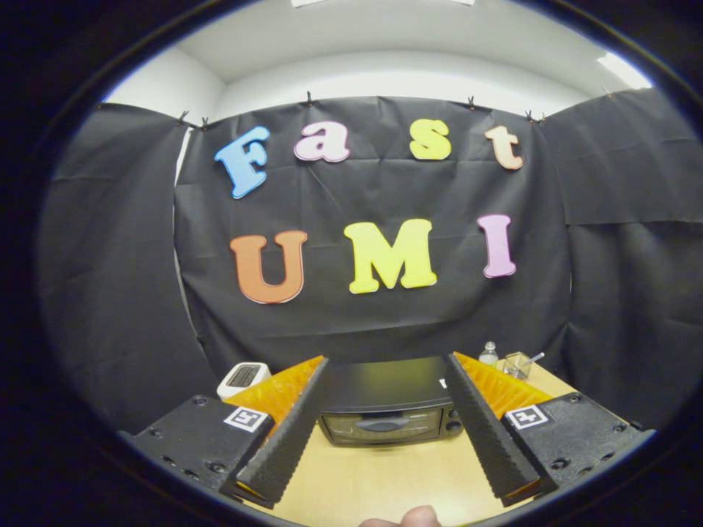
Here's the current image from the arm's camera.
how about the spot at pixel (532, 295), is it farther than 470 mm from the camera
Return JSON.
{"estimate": true}
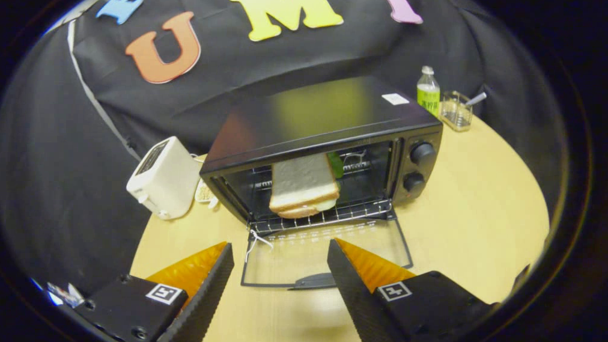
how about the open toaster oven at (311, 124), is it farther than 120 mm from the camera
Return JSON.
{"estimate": true}
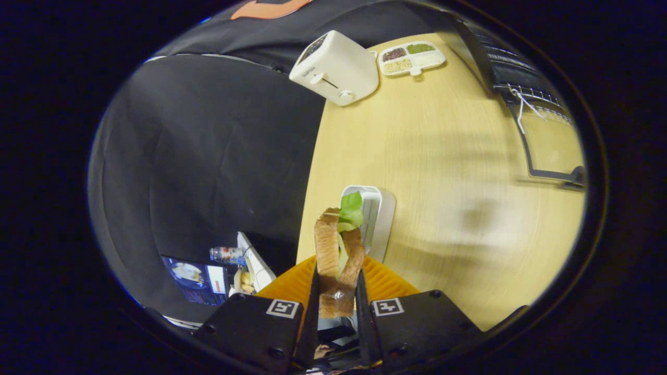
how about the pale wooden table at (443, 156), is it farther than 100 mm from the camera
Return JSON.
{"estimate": true}
